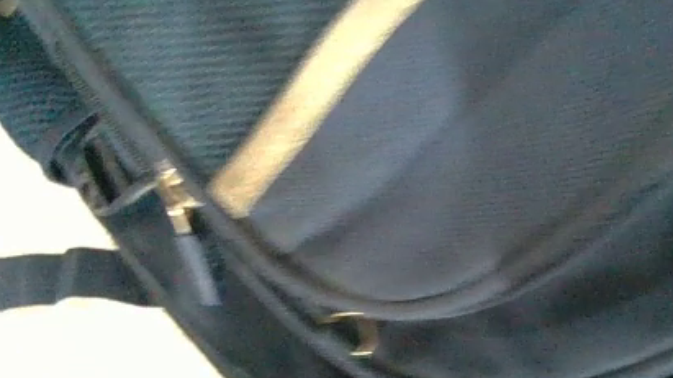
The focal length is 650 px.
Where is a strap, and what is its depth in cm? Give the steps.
Position in the image: (18, 282)
Endpoints: (67, 251), (69, 297)
Size in the image = sqrt((69 - 67)**2 + (297 - 251)**2) = 46 px
Actual size ~ 2.0 cm
Distance from the camera = focal length * actual size / size in the image = 650 * 2.0 / 46 = 28.3 cm
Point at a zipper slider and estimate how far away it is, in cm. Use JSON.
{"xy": [176, 197], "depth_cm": 15.6}
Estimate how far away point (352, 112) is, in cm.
12.1
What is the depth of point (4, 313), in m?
0.300
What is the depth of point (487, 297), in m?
0.119
